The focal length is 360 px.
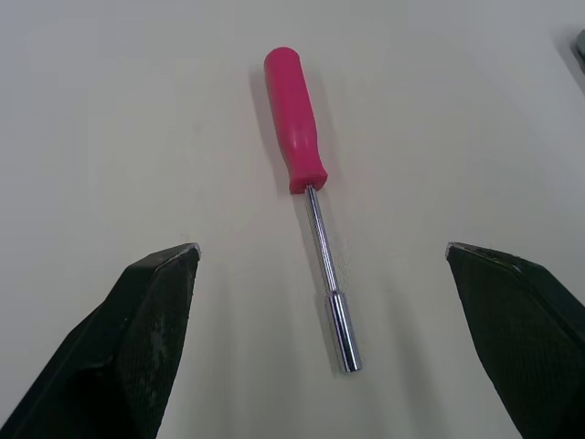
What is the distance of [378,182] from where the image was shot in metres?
0.194

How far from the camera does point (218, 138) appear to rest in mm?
189

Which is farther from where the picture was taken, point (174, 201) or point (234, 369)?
point (174, 201)

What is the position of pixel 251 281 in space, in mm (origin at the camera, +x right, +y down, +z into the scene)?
(-19, 26, 160)

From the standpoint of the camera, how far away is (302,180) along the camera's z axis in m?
0.168

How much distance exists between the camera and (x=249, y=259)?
0.539ft

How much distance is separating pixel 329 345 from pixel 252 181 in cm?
8.6

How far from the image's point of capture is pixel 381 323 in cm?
16.3

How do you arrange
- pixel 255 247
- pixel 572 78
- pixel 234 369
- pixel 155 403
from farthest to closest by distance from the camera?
pixel 572 78 > pixel 255 247 > pixel 234 369 > pixel 155 403

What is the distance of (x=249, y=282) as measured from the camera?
16.0 centimetres

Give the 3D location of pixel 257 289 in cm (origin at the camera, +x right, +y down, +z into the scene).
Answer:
(-1.6, 2.9, 15.9)

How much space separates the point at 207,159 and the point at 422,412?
152mm

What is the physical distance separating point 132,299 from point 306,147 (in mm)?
122

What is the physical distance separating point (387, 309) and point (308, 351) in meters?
0.042

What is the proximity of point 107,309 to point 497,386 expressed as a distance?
0.270 feet

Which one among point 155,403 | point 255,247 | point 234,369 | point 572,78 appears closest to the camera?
point 155,403

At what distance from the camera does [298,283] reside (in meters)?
0.163

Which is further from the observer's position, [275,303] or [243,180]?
[243,180]

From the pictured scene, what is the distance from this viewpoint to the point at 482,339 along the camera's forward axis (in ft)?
0.280

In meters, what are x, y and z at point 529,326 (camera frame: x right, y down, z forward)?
(0.045, 0.020, 0.068)

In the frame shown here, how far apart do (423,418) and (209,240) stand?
119 millimetres

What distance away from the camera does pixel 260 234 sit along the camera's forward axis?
0.170m

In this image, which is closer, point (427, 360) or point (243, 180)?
point (427, 360)
